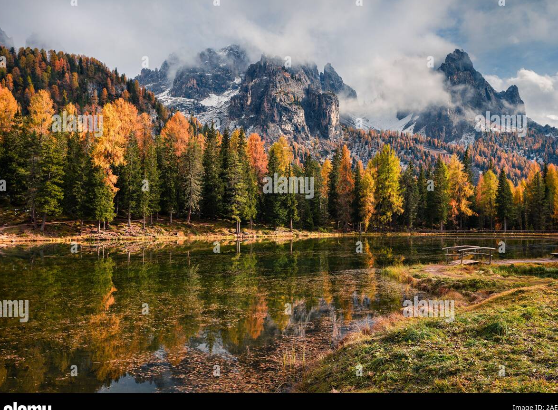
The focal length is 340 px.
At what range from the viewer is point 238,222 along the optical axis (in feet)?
210

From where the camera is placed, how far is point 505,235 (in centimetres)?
6771

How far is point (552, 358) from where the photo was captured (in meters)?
6.73

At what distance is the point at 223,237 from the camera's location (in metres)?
63.2

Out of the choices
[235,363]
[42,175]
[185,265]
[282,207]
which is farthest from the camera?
[282,207]

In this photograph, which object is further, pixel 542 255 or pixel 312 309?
pixel 542 255

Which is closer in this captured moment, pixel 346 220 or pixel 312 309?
pixel 312 309

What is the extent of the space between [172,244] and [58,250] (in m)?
14.3

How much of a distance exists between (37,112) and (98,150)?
64.4ft

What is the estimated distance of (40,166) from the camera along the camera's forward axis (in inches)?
1966

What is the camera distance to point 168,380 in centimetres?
868

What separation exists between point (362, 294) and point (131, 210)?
48.7 m

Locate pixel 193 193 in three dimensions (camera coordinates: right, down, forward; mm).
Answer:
(-15725, -2178, 62937)

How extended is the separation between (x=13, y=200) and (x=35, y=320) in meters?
56.8

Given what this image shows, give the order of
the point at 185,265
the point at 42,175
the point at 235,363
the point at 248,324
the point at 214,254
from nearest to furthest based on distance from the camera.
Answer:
1. the point at 235,363
2. the point at 248,324
3. the point at 185,265
4. the point at 214,254
5. the point at 42,175

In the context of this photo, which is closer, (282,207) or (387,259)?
(387,259)

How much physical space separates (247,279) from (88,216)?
42027 mm

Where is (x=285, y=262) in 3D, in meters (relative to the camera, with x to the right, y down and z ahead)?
(0.66, 5.46, 31.73)

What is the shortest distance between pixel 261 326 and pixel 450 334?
6.91 m

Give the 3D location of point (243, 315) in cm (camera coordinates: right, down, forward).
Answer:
(-155, 480, 1465)

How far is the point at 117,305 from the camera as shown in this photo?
16.3 m

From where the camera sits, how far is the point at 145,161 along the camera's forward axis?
61189 millimetres

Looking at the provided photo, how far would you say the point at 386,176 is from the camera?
252 feet
